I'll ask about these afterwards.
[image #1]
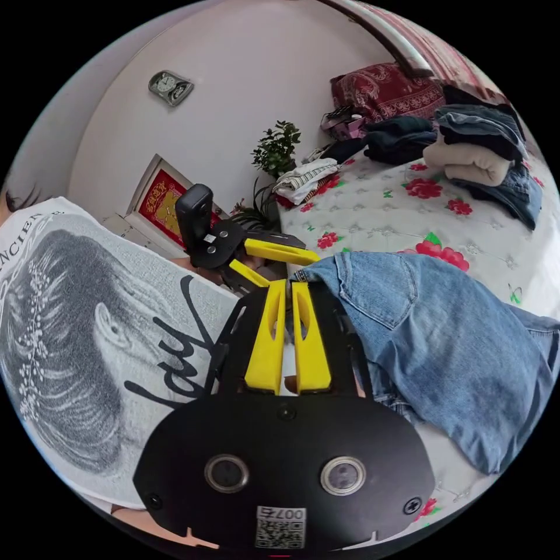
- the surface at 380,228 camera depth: 0.461 meters
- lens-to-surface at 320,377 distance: 0.060 meters
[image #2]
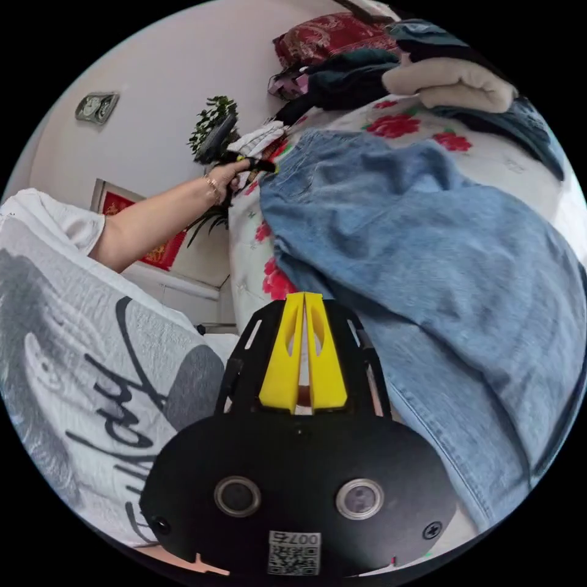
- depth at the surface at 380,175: 0.228 meters
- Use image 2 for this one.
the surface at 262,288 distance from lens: 0.380 meters
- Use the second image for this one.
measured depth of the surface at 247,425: 0.046 meters
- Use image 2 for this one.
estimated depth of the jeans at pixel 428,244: 0.168 meters
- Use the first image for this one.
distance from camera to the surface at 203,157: 1.312 meters
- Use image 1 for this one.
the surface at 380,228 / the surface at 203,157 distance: 1.858 meters
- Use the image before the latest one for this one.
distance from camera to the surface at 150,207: 1.685 meters
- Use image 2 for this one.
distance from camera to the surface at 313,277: 0.273 meters
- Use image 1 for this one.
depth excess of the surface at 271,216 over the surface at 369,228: 1.131 meters
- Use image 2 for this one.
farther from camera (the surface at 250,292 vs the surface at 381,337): the surface at 250,292
